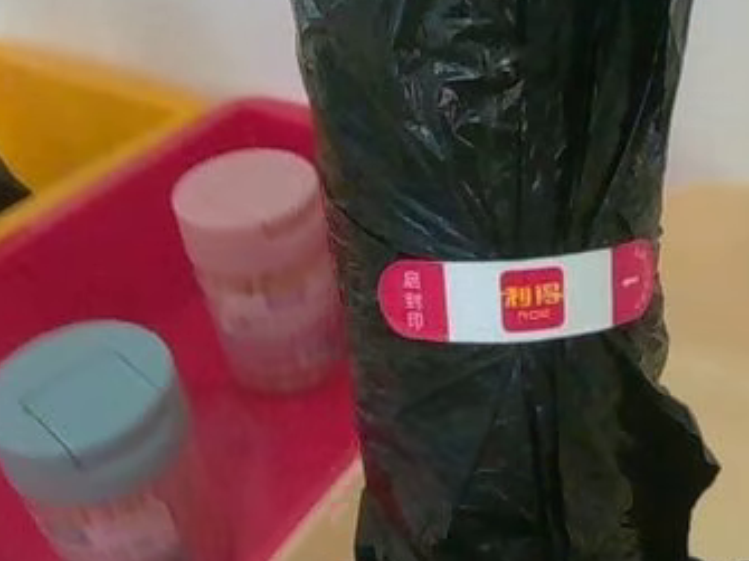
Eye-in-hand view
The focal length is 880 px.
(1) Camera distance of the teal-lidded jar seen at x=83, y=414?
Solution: 0.219m, roughly.
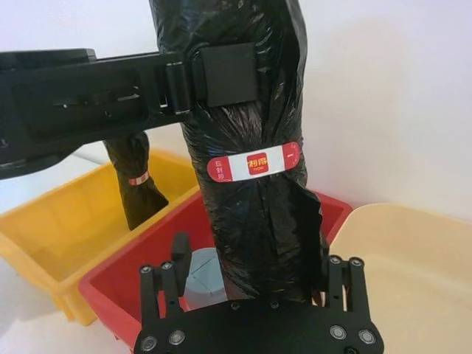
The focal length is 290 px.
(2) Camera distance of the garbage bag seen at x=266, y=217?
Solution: 0.131m, roughly.
